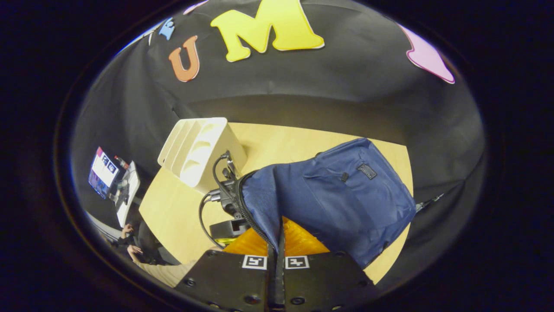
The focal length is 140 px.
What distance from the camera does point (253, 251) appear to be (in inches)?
3.02

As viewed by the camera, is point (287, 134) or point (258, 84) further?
point (287, 134)

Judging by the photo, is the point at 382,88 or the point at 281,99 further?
the point at 281,99

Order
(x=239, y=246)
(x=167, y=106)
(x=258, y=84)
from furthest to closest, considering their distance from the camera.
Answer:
(x=167, y=106), (x=258, y=84), (x=239, y=246)

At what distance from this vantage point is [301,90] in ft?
1.20

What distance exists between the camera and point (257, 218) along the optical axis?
0.11m

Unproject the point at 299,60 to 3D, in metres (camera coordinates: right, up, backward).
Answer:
(0.057, 0.308, -0.286)

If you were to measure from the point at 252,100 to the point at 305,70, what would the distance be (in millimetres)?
244

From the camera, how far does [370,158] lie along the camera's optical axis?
0.976 feet

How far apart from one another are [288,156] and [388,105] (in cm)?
35.9

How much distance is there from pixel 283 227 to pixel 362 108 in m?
0.39

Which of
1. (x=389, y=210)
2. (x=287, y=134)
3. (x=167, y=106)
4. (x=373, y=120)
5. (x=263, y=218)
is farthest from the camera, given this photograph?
(x=167, y=106)

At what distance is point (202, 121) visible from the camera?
432mm

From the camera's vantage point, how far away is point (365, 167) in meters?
0.29

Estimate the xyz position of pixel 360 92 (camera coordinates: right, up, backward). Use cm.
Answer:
(21.7, 19.8, -27.9)

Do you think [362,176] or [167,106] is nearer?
[362,176]

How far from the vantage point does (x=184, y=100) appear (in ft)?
1.98

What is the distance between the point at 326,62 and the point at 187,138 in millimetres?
523

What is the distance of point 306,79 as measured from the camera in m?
0.33

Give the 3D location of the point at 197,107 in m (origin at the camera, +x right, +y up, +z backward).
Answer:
(-0.445, 0.325, -0.621)

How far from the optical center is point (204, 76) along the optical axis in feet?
1.46

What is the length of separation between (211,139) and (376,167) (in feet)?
1.47

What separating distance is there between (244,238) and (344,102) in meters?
0.41
